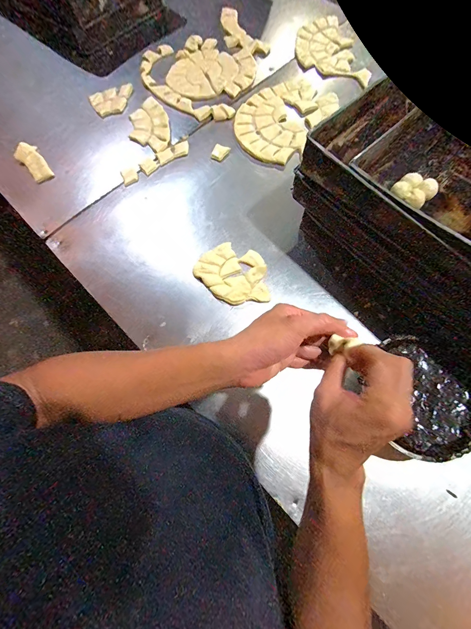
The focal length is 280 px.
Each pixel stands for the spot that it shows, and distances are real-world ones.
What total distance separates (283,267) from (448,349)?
35.4cm

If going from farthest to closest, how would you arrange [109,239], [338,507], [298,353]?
[109,239] → [298,353] → [338,507]

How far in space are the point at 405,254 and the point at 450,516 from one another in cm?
46.6

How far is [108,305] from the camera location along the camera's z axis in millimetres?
595

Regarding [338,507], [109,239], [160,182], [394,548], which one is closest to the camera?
[338,507]

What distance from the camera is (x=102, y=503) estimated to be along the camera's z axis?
297 mm

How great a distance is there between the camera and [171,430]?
0.367 m

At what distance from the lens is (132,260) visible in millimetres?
639

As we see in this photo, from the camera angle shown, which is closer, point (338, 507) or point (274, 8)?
point (338, 507)

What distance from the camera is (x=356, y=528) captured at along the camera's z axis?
0.905ft

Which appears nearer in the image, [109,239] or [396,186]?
[396,186]

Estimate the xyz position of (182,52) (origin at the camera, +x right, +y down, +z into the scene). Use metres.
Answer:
(-0.164, -0.816, 0.867)

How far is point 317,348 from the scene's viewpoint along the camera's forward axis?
1.082 ft

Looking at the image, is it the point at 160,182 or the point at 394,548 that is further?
the point at 160,182

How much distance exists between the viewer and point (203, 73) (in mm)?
839

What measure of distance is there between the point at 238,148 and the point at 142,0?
2.353 ft

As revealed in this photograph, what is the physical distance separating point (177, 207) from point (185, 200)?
1.02 inches

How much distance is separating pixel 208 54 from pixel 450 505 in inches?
50.73

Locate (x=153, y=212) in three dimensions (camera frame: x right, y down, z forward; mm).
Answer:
(-203, -253, 688)

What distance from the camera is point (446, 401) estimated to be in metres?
0.491

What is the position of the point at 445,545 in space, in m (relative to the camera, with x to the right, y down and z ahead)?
(0.352, 0.386, 0.465)

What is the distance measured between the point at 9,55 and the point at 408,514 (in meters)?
1.578

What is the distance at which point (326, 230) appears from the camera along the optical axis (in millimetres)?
607
